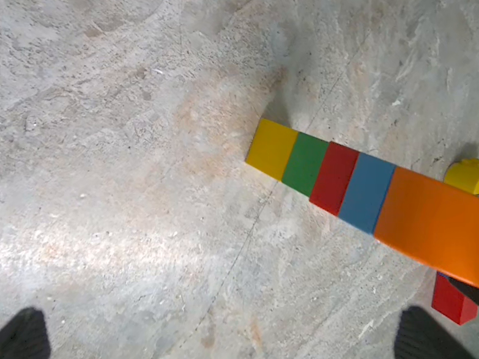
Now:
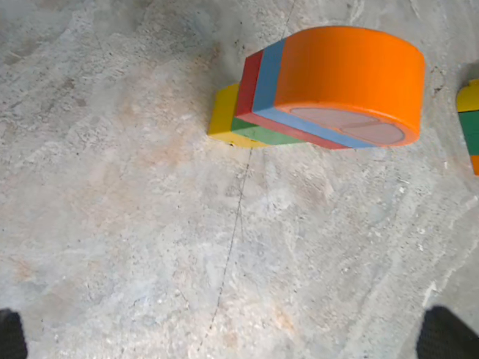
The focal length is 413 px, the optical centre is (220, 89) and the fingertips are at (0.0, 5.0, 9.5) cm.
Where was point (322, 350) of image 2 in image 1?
out of view
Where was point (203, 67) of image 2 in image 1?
[264, 89]
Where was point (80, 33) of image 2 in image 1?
[166, 22]
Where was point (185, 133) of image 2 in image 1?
[229, 150]
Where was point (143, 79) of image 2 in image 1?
[209, 86]
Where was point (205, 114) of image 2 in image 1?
[252, 135]
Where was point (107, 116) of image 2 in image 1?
[166, 116]
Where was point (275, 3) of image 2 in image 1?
[344, 42]
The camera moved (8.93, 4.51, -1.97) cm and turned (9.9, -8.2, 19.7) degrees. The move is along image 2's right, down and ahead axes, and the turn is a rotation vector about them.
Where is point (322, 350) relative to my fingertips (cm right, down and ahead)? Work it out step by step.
Match in image 1: out of view, so can't triangulate
Depth by eye ≈ 30.1 cm
Right of the camera ≈ 7.5 cm
Down from the camera ≈ 17.9 cm
Offset = (right, down, depth) - fingertips = (7.5, 17.9, 30.1) - (0.0, 5.0, 9.5) = (7.5, 12.9, 20.6) cm
Between the fingers? no
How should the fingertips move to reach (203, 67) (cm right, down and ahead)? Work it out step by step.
Match in image 1: (264, 89)
Lens distortion: small
Without the rotation = (264, 89) rotated by (-9.9, 8.2, -19.7) degrees = (335, 135)
Shift in x = 335 - 203 = 132 px
Pixels from centre = 335 - 220 = 115 px
Depth = (focal length · move right - pixels from centre · move ahead) / shift = (413 · 8.93 - 115 · (-1.97)) / 132 = (3688.09 - (-226.55)) / 132 = 3914.64 / 132 = 29.7 cm
Right of the camera = (x - centre x) · depth / focal length = (203 - 220) · 29.7 / 413 = -1.2 cm
Down from the camera = (y - centre y) · depth / focal length = (67 - 89) · 29.7 / 413 = -1.6 cm
Offset = (right, down, depth) - fingertips = (-1.2, -1.6, 29.7) - (0.0, 5.0, 9.5) = (-1.2, -6.6, 20.2) cm
Between the fingers? no
